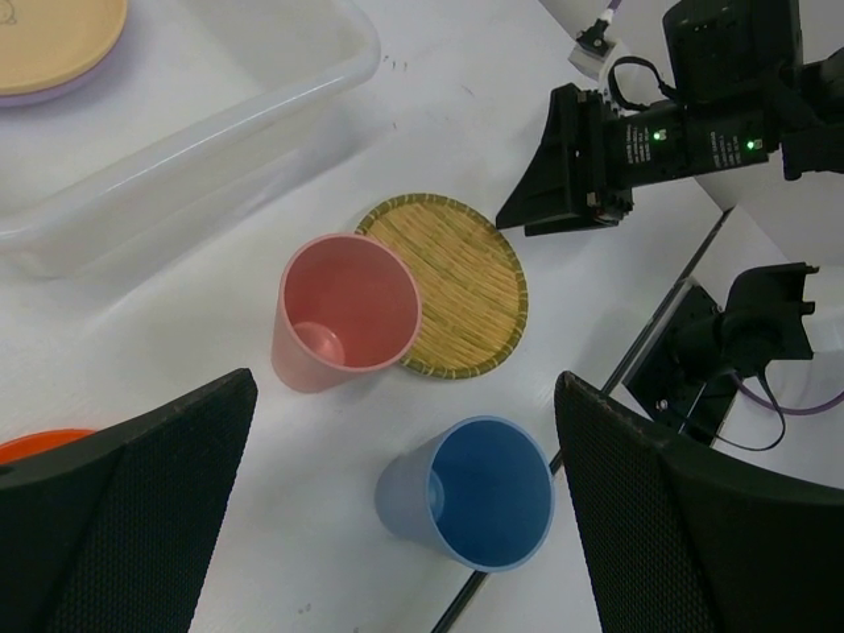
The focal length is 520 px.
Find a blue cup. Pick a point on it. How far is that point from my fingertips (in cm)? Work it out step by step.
Where the fingertips would meet: pixel (400, 379), depth ~ 14.9 cm
Blue cup: pixel (470, 495), depth ~ 38.4 cm
Ahead = object depth - fingertip depth = 38.4 - 14.9 = 23.5 cm
Right of the fingertips ~ 4.2 cm
Down from the fingertips ~ 11.2 cm
Total distance = sqrt(ahead**2 + right**2 + down**2) = sqrt(23.5**2 + 4.2**2 + 11.2**2) = 26.4 cm
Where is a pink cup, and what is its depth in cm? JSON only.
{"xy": [350, 303], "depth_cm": 37.6}
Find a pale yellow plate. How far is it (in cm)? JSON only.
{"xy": [54, 40], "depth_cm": 39.7}
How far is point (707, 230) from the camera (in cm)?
68.5
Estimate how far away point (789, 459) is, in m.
0.590
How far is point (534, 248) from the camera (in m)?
0.548
